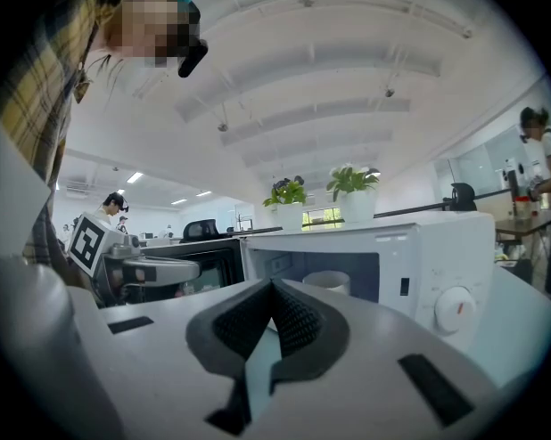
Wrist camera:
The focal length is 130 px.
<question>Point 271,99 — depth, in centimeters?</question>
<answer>Approximately 225.7 centimeters</answer>
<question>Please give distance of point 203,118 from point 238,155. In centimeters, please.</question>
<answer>Approximately 191.1 centimeters</answer>
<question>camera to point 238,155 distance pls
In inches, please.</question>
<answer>Approximately 163.9 inches</answer>
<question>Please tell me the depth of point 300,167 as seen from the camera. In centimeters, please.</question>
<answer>Approximately 492.3 centimeters</answer>
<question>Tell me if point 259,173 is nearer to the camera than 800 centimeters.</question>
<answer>Yes</answer>
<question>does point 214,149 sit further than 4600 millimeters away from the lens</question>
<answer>No</answer>
